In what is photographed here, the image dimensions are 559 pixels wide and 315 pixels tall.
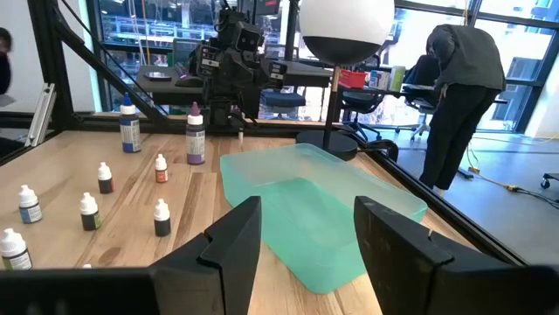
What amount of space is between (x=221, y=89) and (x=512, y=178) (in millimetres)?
3366

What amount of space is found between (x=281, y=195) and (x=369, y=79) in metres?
2.790

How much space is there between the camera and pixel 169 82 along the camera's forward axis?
999 millimetres

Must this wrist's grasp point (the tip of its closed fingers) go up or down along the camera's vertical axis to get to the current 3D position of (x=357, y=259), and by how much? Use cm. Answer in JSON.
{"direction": "down", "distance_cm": 8.6}

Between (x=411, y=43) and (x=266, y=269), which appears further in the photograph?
(x=411, y=43)

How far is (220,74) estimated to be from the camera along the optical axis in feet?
1.758

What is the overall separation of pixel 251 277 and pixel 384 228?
4.3 cm

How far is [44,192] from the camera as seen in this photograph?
41.7 cm

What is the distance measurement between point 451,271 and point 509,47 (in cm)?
486.5

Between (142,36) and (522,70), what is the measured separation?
4.909 m

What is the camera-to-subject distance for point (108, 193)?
0.433m

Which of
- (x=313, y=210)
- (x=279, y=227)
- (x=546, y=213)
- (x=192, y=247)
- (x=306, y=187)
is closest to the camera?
(x=192, y=247)

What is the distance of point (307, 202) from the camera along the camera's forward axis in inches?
18.43

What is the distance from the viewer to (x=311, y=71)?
3.837ft

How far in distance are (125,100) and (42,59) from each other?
234 millimetres

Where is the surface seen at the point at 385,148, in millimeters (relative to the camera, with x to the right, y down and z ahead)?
(252, -27, 699)

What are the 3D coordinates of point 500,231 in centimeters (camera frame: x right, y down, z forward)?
(153.8, 50.9, 198.6)

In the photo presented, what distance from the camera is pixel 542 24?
11.602 ft

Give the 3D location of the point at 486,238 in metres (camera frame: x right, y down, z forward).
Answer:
(0.277, 0.108, 0.384)

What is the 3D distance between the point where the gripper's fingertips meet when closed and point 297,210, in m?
0.339

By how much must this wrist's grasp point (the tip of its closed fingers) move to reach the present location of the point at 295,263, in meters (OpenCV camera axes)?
(0.003, 0.095, 0.199)

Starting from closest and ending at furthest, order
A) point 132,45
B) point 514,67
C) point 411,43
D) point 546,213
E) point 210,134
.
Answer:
point 210,134, point 546,213, point 132,45, point 411,43, point 514,67

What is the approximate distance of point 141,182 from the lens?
477 millimetres

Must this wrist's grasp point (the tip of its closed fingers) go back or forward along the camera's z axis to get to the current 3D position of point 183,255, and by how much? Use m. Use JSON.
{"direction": "back", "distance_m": 0.046}

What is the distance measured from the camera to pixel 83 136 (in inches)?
25.15

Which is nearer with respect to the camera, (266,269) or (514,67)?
(266,269)

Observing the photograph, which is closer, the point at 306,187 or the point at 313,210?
the point at 313,210
